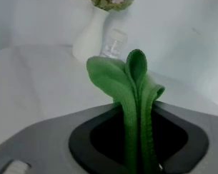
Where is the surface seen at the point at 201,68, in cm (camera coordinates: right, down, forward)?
(57.1, -7.6, 51.7)

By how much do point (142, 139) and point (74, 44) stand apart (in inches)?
14.19

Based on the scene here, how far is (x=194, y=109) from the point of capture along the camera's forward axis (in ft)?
1.38

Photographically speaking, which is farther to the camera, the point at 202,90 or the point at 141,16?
the point at 202,90

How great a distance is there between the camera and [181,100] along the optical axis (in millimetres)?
448

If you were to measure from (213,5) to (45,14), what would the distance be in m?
0.91

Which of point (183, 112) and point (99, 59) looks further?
point (99, 59)

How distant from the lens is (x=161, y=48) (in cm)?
48.1

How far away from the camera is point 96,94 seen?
324 mm

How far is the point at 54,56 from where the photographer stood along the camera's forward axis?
0.36 meters

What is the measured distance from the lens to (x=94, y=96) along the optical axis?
0.31 m

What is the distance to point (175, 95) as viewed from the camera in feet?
1.50

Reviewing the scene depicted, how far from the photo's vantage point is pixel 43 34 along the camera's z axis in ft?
1.71

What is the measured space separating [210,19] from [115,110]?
2.192 feet

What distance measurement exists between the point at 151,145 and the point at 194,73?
677 millimetres

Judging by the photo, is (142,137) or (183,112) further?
(142,137)

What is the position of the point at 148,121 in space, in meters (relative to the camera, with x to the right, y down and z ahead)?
(0.032, 0.032, 0.094)
